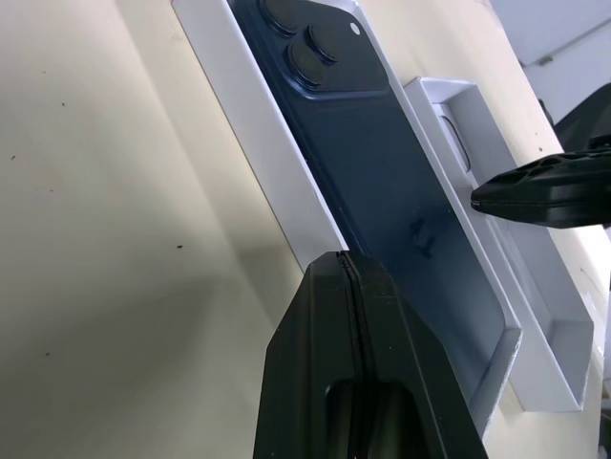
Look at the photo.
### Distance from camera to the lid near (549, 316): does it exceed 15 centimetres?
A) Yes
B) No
A) Yes

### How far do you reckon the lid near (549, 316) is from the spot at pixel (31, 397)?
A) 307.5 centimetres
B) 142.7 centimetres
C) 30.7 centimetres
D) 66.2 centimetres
C) 30.7 centimetres

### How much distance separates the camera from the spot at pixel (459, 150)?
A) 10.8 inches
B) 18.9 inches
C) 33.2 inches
A) 10.8 inches

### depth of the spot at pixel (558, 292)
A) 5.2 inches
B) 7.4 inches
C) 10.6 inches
C) 10.6 inches

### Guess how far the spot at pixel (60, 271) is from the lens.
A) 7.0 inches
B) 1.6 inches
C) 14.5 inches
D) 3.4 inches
D) 3.4 inches

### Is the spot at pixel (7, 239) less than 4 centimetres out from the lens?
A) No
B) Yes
A) No

